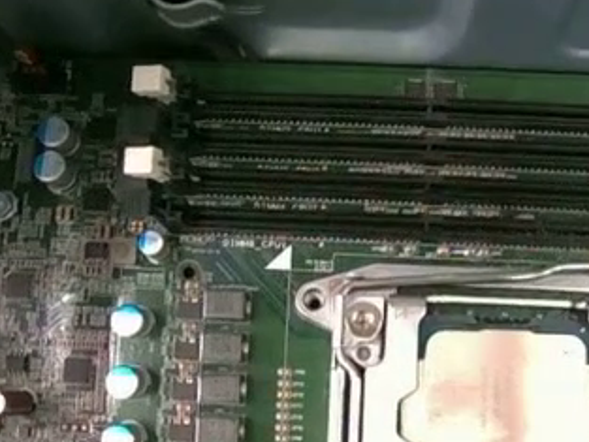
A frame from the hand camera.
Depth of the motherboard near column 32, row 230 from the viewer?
Approx. 8 in.
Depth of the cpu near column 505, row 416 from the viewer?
Approx. 7 in.
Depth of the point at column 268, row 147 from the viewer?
Approx. 8 in.
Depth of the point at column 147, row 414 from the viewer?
Approx. 7 in.
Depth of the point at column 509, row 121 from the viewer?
Approx. 7 in.
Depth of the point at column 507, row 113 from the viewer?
Approx. 8 in.
